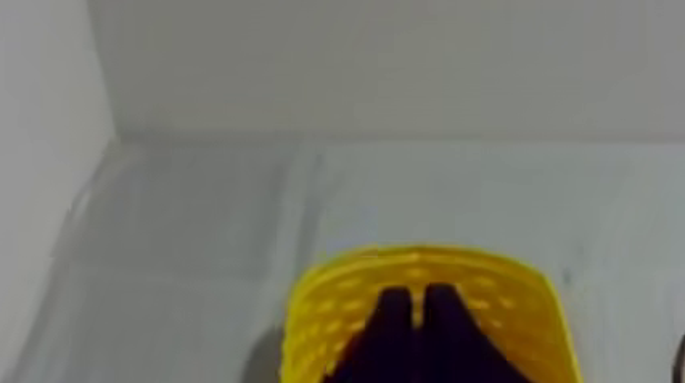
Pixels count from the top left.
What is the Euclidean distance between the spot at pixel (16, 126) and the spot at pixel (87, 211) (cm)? About 16.8 cm
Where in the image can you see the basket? (346, 312)
